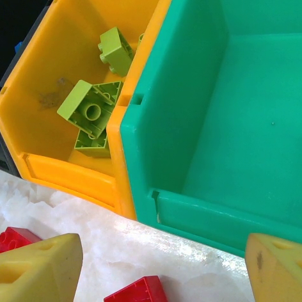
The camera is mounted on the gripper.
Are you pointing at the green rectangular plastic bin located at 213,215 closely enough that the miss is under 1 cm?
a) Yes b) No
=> b) No
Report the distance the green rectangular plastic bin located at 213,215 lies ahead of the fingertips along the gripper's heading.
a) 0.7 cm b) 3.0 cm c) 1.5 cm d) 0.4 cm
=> b) 3.0 cm
